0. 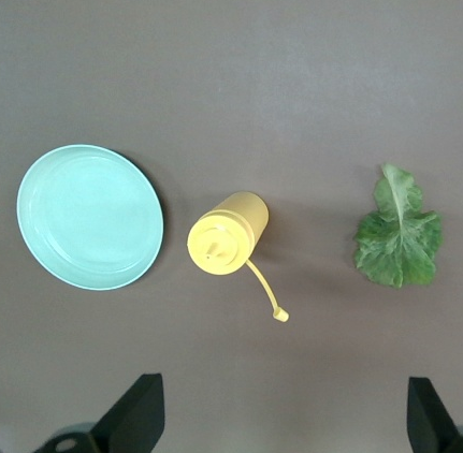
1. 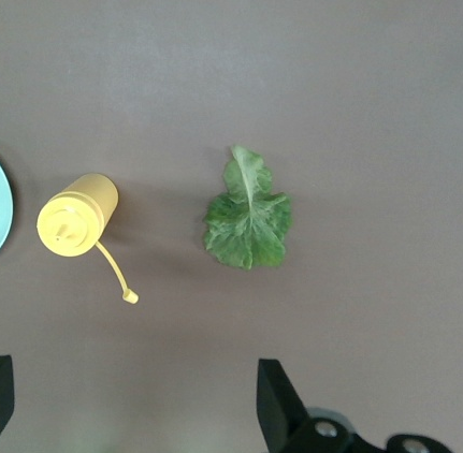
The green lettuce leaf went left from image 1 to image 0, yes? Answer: no
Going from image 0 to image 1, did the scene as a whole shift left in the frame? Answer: yes
